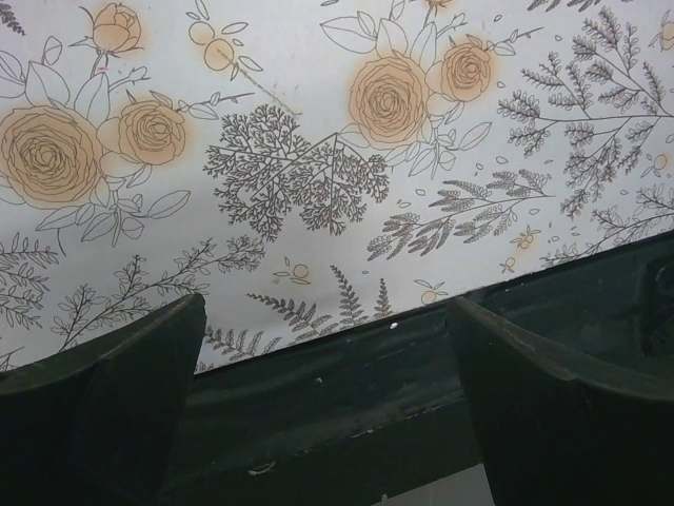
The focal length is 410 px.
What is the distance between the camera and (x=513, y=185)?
220 mm

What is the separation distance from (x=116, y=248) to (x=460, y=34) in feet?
0.607

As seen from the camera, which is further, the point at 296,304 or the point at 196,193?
the point at 296,304

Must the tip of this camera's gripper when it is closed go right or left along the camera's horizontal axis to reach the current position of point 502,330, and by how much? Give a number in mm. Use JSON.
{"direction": "right", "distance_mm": 47}

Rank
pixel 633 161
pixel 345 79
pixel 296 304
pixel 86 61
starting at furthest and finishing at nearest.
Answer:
pixel 633 161
pixel 296 304
pixel 345 79
pixel 86 61

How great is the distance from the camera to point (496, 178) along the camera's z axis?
0.216m

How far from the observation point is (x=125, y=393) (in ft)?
0.304

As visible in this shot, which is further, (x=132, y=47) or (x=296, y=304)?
(x=296, y=304)

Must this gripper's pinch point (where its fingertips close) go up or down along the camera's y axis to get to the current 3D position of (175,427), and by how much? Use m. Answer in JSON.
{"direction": "down", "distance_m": 0.034}

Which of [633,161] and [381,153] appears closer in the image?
[381,153]

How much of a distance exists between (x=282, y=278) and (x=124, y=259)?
7.2 cm

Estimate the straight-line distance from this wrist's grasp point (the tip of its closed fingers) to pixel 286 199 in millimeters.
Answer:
65

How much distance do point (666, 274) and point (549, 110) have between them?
0.141 metres

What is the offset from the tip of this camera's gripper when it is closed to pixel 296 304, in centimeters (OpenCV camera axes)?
(-1.5, 0.6, 5.9)

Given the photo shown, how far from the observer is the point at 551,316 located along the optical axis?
0.251 m

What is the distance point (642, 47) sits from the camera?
0.709 feet

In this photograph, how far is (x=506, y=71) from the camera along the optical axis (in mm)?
201

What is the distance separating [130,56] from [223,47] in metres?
0.037

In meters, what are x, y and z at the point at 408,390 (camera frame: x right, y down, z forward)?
(0.046, 0.078, 0.240)

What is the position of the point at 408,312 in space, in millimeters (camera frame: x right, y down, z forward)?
(43, 30, 226)

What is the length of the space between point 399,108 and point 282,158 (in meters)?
0.060

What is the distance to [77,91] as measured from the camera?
16.1cm

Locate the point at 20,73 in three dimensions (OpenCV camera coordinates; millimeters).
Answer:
(-117, -70, 156)

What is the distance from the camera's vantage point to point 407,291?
0.727 ft

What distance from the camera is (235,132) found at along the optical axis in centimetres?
18.0

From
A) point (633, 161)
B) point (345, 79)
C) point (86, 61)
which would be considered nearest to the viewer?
point (86, 61)

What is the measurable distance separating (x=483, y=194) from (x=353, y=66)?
0.094m
